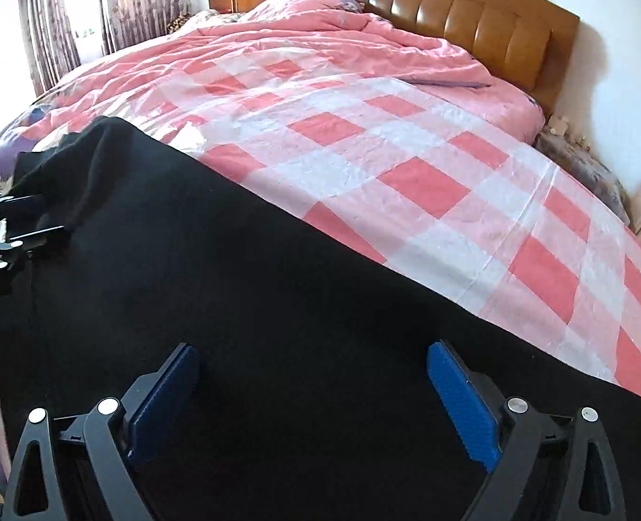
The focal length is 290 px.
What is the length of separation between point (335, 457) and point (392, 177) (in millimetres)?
191

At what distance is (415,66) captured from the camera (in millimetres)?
719

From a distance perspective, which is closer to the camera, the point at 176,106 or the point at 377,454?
the point at 377,454

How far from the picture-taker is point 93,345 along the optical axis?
11.5 cm

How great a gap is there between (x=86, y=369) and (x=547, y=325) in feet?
0.87

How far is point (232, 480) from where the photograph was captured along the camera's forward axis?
0.09 meters

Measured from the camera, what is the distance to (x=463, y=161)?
23.7 centimetres

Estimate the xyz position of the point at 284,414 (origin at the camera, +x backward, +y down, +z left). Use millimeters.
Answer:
(-104, 62, 14)

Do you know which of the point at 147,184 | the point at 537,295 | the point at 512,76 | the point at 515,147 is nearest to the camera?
the point at 537,295

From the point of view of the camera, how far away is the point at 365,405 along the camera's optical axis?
0.348ft

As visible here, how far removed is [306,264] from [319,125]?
186mm

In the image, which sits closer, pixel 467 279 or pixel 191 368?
pixel 191 368

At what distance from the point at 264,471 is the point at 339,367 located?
0.05 meters

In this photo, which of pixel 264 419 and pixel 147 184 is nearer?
pixel 264 419

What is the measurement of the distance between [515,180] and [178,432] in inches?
12.47

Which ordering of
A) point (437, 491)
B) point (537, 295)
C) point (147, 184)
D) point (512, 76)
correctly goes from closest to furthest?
point (437, 491) < point (537, 295) < point (147, 184) < point (512, 76)

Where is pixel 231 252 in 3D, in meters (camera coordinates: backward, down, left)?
(-0.147, -0.004, 0.046)

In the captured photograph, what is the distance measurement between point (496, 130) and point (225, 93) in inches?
14.73

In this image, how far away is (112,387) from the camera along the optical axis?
0.342ft

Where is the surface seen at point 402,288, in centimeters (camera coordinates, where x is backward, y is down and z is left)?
(-13.0, 1.3, -3.8)

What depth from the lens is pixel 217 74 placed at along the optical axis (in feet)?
1.27

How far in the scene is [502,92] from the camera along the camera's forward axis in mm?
813

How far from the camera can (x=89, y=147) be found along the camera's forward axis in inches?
7.96
